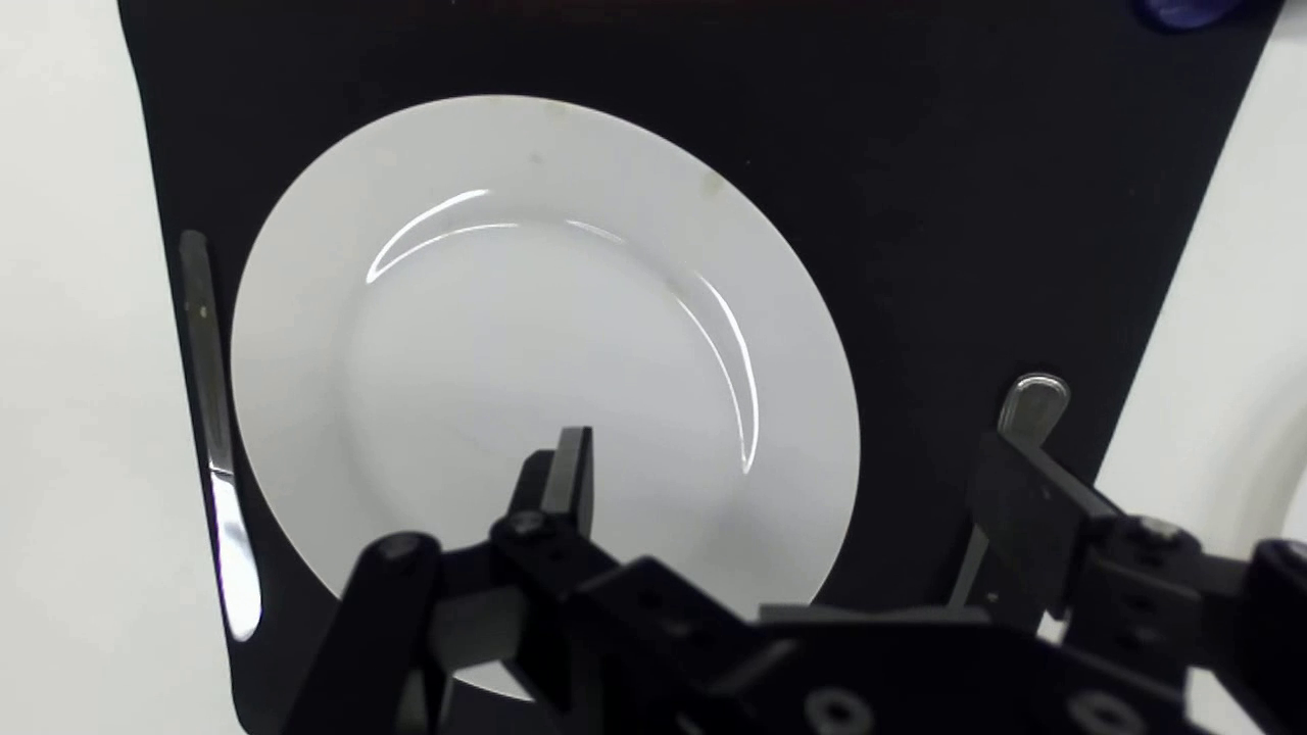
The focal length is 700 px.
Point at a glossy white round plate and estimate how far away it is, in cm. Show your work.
Position in the image: (490, 358)
Opposite edges: (232, 335), (849, 366)
Size in the image = sqrt((849 - 232)**2 + (366 - 335)**2) = 618 px
Physical size ~ 23.7 cm
Depth = focal length * physical size / size in the image = 700 * 23.7 / 618 = 26.8 cm
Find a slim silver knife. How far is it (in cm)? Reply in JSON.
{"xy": [216, 440], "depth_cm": 32.6}
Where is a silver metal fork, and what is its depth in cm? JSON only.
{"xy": [1034, 408], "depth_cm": 23.9}
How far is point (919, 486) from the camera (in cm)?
25.8
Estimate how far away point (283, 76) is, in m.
0.26
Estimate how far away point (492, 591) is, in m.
0.11
